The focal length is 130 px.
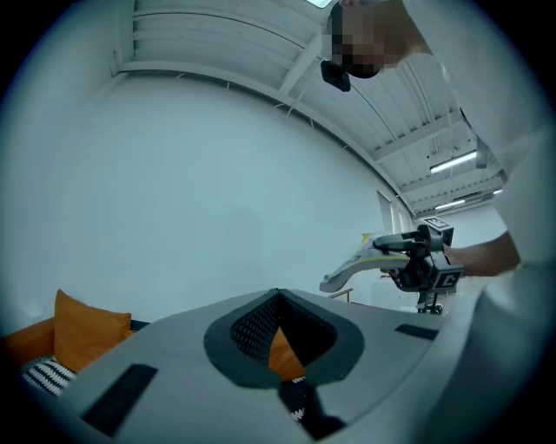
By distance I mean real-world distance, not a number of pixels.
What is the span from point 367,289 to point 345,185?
1.29 m

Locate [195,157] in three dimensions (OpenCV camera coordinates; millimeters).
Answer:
(-584, -479, 801)

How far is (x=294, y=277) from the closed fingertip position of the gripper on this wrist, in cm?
92.2

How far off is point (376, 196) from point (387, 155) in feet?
2.61

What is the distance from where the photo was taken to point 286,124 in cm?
131.5

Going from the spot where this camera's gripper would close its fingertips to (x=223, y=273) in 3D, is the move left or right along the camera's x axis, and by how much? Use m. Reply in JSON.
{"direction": "left", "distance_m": 0.326}

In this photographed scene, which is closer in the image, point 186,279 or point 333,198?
point 186,279

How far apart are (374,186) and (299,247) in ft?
7.74

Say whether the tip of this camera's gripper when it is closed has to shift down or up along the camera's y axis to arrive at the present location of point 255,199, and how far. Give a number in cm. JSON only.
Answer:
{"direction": "up", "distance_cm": 23.2}

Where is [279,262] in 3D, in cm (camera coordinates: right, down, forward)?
(2.5, 28.2, 92.1)

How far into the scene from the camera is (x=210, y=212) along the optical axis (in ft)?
2.61

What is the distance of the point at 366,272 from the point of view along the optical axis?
1266 millimetres

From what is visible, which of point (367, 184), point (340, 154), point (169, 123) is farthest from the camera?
point (367, 184)

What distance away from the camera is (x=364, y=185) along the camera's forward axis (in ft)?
6.36

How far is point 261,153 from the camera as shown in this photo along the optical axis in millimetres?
1067

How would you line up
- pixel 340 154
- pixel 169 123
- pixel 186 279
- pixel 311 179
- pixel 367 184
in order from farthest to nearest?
pixel 367 184, pixel 340 154, pixel 311 179, pixel 169 123, pixel 186 279

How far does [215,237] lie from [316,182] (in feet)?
3.57

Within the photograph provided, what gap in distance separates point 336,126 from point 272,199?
1.66 metres

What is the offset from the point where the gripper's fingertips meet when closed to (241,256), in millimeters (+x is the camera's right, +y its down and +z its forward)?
(-226, 159, 705)

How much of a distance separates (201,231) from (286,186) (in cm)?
75.4

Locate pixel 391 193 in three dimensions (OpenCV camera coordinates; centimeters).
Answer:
(324.0, -83.3, 293.0)

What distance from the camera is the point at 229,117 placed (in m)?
0.98

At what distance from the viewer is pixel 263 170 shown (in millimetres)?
1034

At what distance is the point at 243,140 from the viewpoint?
100.3cm

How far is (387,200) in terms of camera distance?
122.35 inches

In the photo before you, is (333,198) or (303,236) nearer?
(303,236)

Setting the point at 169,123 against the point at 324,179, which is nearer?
the point at 169,123
